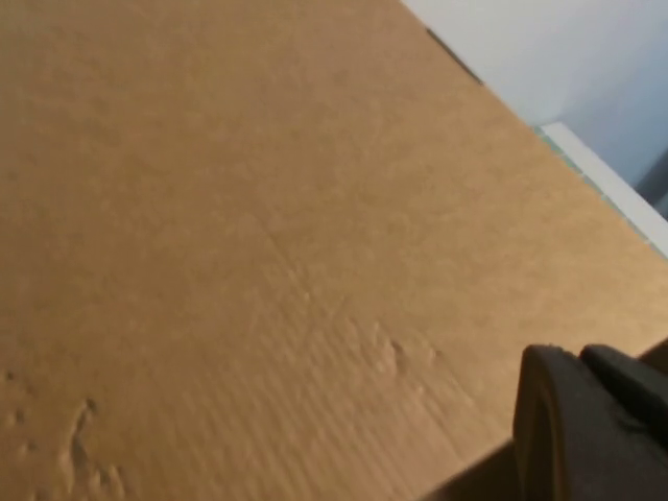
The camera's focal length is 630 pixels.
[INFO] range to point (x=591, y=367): 10 cm.
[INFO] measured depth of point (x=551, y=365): 10 cm.
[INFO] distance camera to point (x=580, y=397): 9 cm.
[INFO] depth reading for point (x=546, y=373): 10 cm.
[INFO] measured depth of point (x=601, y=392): 10 cm.
